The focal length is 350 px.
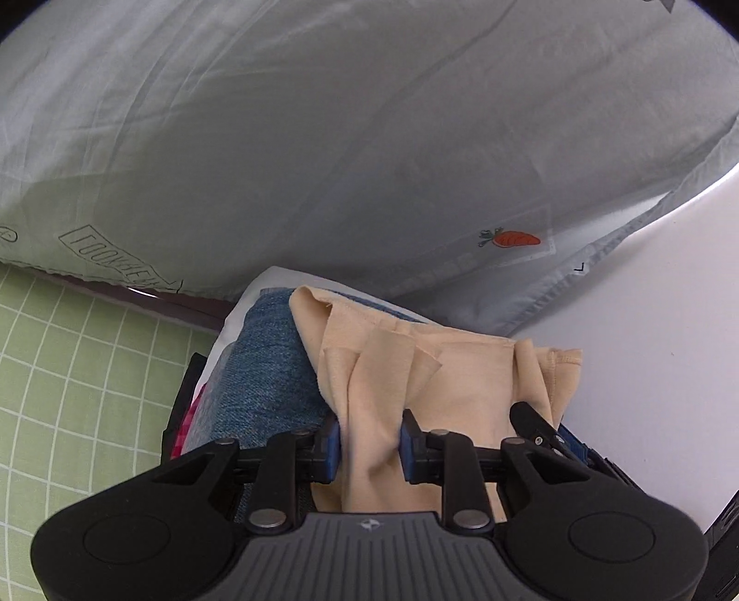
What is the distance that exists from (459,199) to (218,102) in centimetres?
19.6

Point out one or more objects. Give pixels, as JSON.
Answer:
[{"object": "folded peach garment", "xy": [462, 375]}, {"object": "green grid mat", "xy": [69, 379]}]

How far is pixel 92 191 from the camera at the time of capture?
0.171 metres

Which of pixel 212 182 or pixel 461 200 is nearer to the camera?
pixel 212 182

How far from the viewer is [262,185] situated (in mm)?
222

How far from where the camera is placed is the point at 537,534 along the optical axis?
0.051 metres

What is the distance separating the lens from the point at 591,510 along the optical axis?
5.4 cm

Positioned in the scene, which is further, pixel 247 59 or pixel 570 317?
pixel 570 317

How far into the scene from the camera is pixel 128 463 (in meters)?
0.202

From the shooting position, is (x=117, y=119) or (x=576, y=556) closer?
(x=576, y=556)

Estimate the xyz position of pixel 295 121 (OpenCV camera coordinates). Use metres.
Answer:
(-0.045, -0.132, 0.179)

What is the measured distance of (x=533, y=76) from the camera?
0.531 feet

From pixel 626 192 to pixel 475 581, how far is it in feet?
1.140

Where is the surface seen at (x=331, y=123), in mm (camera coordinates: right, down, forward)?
(-24, -135, 187)

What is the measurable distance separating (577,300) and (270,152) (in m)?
0.308

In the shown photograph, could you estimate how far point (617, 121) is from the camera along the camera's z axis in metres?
0.181

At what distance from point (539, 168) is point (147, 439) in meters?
0.386

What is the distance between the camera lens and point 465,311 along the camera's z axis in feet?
1.166
